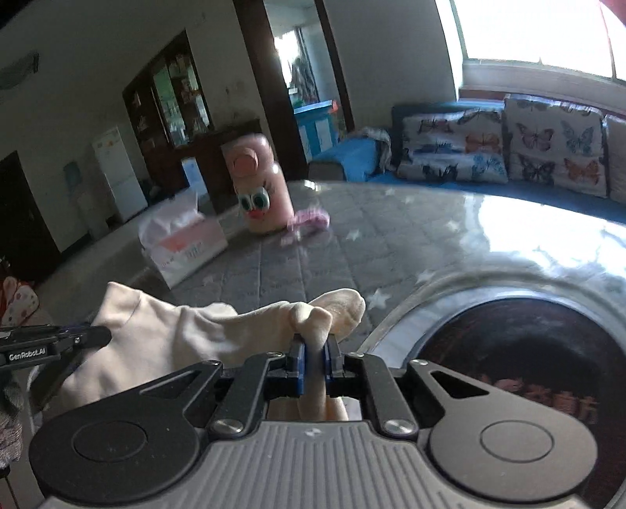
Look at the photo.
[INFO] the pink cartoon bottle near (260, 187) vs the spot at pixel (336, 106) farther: spot at pixel (336, 106)
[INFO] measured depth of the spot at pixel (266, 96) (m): 2.21
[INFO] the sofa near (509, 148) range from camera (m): 1.21
